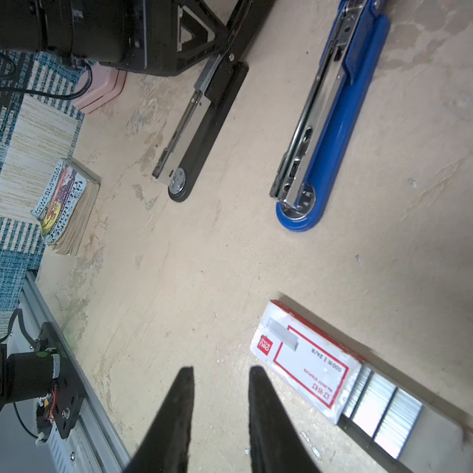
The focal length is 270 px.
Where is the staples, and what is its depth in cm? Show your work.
Location: (380, 403)
Endpoints: (361, 428), (385, 378)
Apparent span = sqrt((385 - 361)^2 + (428 - 378)^2) = 55 px
Actual span: about 3.0 cm
Depth = focal length * actual span / apparent span = 270 * 3.0 / 55 = 14.7 cm
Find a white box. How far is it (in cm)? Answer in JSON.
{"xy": [303, 362], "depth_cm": 17.3}
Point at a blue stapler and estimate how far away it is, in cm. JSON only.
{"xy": [326, 122], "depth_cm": 18.2}
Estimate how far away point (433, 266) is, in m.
0.15
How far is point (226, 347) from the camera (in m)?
0.23
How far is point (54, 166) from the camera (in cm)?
63.7
